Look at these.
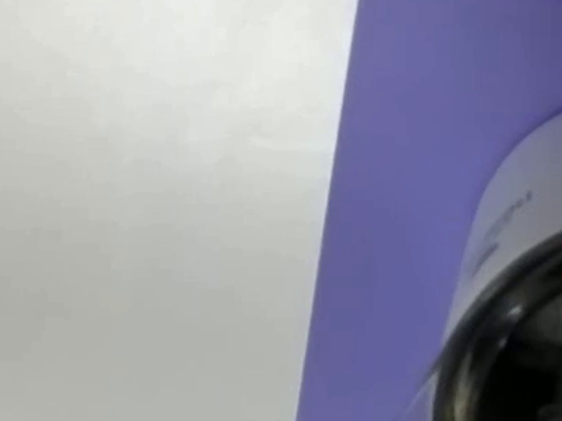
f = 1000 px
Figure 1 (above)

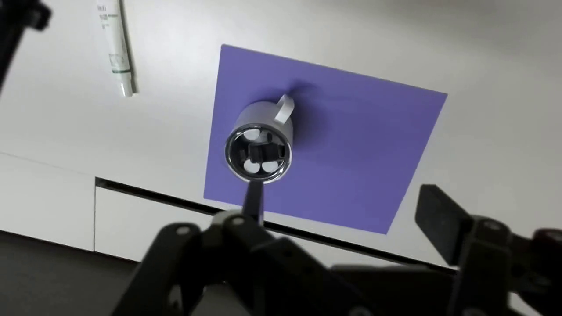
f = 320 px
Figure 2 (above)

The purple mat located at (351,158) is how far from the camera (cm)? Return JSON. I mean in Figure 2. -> {"estimate_cm": 50.7}
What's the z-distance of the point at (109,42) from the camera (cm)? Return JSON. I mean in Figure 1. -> {"estimate_cm": 27.0}
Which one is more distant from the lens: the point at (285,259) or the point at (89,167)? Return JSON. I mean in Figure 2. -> {"estimate": "point at (89,167)"}
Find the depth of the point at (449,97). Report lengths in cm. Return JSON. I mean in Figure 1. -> {"estimate_cm": 25.0}
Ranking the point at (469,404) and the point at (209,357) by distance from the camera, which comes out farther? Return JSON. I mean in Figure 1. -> {"estimate": "point at (209,357)"}
